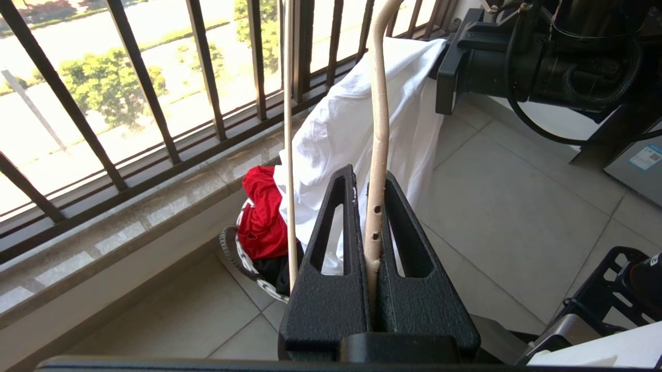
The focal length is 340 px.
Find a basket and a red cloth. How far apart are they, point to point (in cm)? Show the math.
Basket: pixel (270, 290), depth ≈ 64.8 cm
Red cloth: pixel (262, 228), depth ≈ 70.1 cm
Difference across the image ≈ 11.6 cm
Depth difference = 70.1 − 64.8 = 5.3 cm
Total distance = √(difference across the image² + depth difference²) = √(11.6² + 5.3²) = 12.8 cm
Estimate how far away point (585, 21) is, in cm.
23.3
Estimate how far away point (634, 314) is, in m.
0.552
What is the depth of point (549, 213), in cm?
125.8
